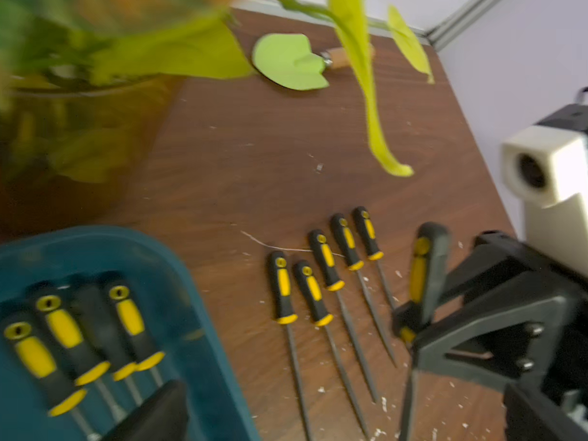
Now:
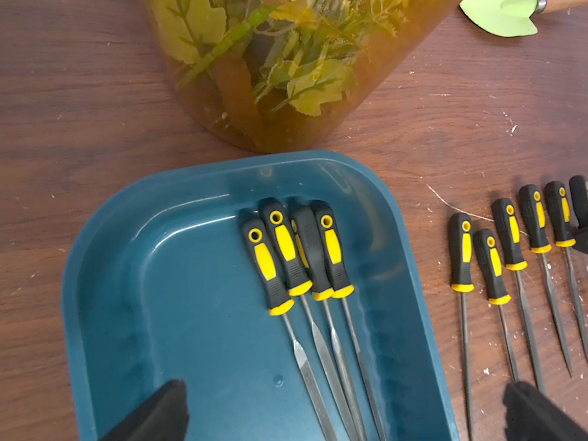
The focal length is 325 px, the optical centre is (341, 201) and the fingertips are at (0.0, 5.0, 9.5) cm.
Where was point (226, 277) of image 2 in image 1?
out of view
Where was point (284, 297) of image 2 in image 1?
[69, 389]
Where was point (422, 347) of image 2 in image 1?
[231, 407]
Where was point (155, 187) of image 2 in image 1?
out of view
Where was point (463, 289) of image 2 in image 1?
[287, 320]
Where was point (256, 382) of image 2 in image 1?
out of view
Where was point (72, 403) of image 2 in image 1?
out of view
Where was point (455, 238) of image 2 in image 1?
[273, 275]
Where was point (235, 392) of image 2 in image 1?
out of view
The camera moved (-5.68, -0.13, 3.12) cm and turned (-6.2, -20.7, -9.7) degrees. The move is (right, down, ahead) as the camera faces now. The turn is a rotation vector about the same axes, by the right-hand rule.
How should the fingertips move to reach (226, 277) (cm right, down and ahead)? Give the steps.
Same point in image 1: out of view, so can't triangulate
Depth by eye: about 21.5 cm
Right of the camera: about -7.6 cm
Down from the camera: about 4.7 cm
From the fingertips = (right, down, depth) - fingertips = (-7.6, 4.7, 21.5) - (0.0, 5.0, 9.5) = (-7.6, -0.3, 12.0) cm
Between the fingers? no
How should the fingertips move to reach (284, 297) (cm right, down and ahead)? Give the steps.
Same point in image 1: (69, 389)
Lens distortion: small
With the camera's turn undone = (69, 389) rotated by (6.2, 20.7, 9.7) degrees = (217, 286)
Parallax in x = 217 - 284 = -67 px
Pixels from centre = 217 - 341 = -124 px
Depth = (focal length * move right - pixels from centre * move ahead) / parallax = (325 * (-5.68) - (-124) * 3.12) / (-67) = (-1846 - (-386.88)) / (-67) = -1459.12 / (-67) = 21.8 cm
Right of the camera: about -3.8 cm
Down from the camera: about 6.0 cm
From the fingertips = (right, down, depth) - fingertips = (-3.8, 6.0, 21.8) - (0.0, 5.0, 9.5) = (-3.8, 1.0, 12.3) cm
Between the fingers? no
